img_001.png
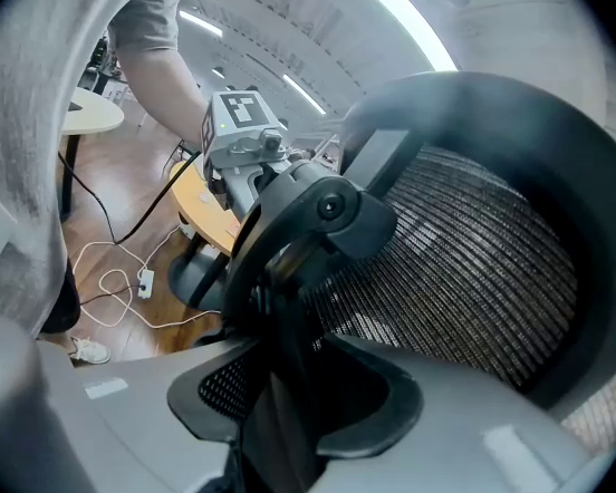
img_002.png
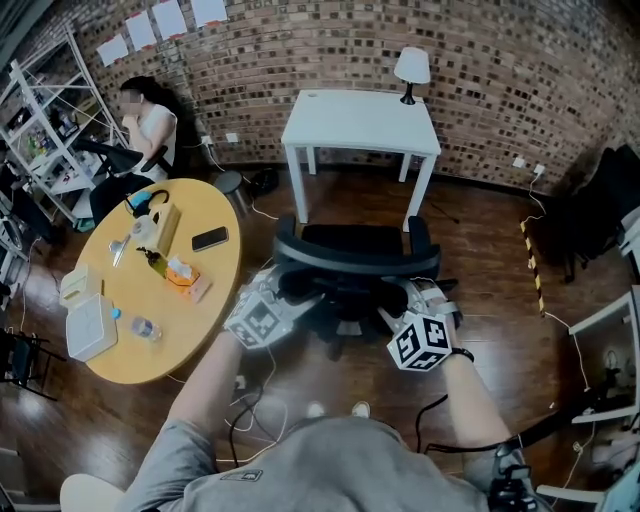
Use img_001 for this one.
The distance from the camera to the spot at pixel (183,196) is 52.3cm.
